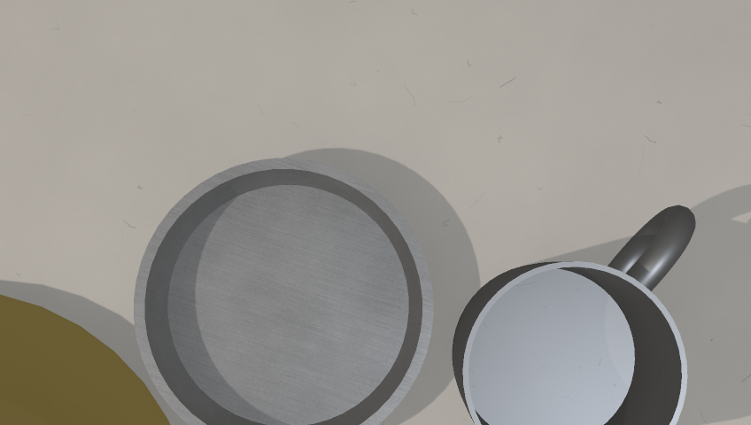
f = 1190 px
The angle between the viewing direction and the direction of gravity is 2 degrees.
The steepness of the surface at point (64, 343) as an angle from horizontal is 17 degrees.
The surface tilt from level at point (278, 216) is 0 degrees.
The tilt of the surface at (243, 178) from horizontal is 80 degrees.
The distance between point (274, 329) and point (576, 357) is 11.2 centimeters.
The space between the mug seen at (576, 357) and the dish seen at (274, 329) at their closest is 0.9 centimeters.
